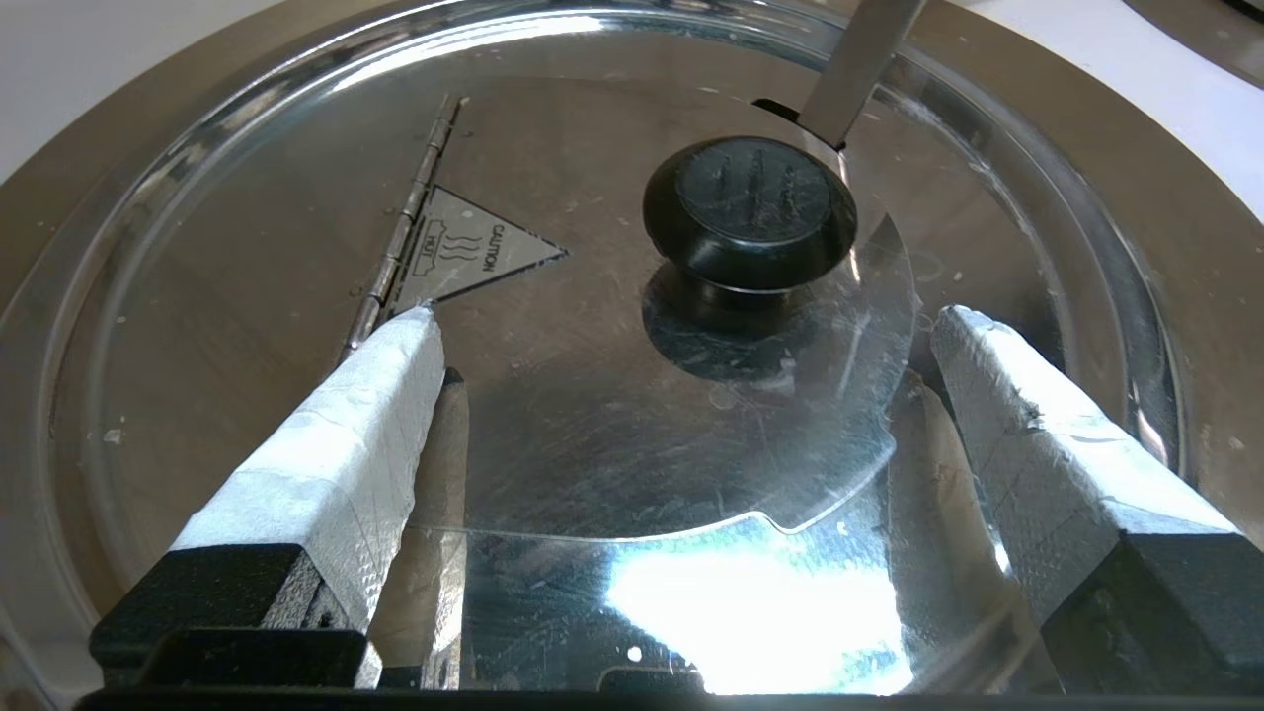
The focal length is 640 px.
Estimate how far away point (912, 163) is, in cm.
17.2
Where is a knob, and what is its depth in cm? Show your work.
Position in the image: (750, 211)
Opposite edges: (643, 199), (856, 230)
Apparent size = √((856 − 643)² + (230 − 199)²) = 215 px
Real size ≈ 4.4 cm
Depth = focal length × real size ÷ apparent size = 640 × 4.4 ÷ 215 = 13.1 cm
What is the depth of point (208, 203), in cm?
16.3
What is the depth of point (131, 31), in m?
0.21
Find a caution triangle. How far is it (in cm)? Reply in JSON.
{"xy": [474, 251], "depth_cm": 15.3}
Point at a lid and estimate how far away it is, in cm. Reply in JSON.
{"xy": [612, 435], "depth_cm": 12.6}
